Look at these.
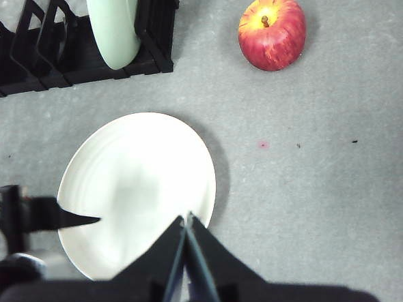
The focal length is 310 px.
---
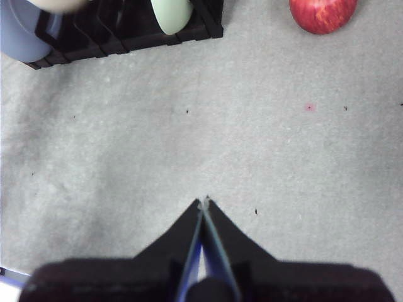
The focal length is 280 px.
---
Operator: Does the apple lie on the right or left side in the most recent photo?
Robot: Right
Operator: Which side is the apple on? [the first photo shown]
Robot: Right
